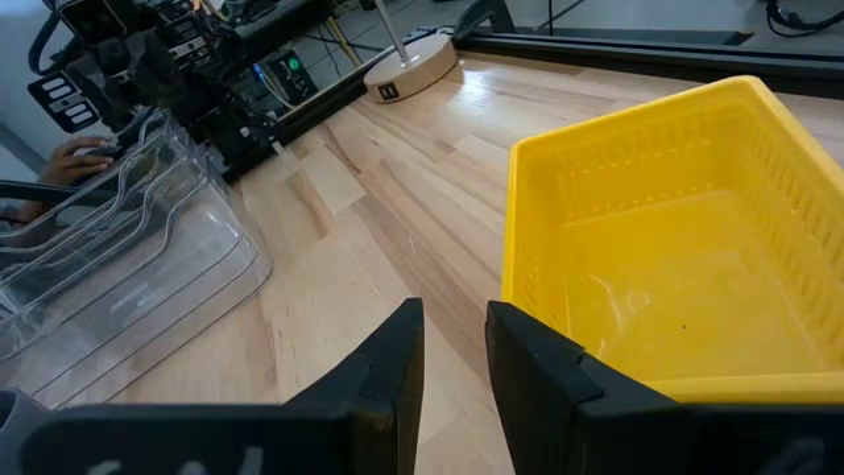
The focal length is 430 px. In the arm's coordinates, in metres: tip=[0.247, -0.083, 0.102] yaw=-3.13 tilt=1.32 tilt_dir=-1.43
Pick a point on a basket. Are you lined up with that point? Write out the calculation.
Basket: at (675, 236)
Going straight down, the gripper lands: below the image
Error right in the image ~ 0.088 m
Error up in the image ~ 0.102 m
Image right, in the arm's axes = (cos(yaw), sin(yaw)) = (cos(-3.13), sin(-3.13)) = (-1.000, -0.012)
Image up, in the arm's axes = (-sin(yaw), cos(yaw)) = (0.012, -1.000)
Move = error right * image right + error up * image up = 0.088 * (-1.000, -0.012) + 0.102 * (0.012, -1.000) = (-0.087, -0.103) m
Goal = tip + move = (0.247, -0.083) + (-0.087, -0.103) = (0.160, -0.186) m
Length of the move = sqrt((-0.087)**2 + (-0.103)**2) = 0.135 m
Lined up (within 0.02 m)? 0.135 >= 0.02, so no
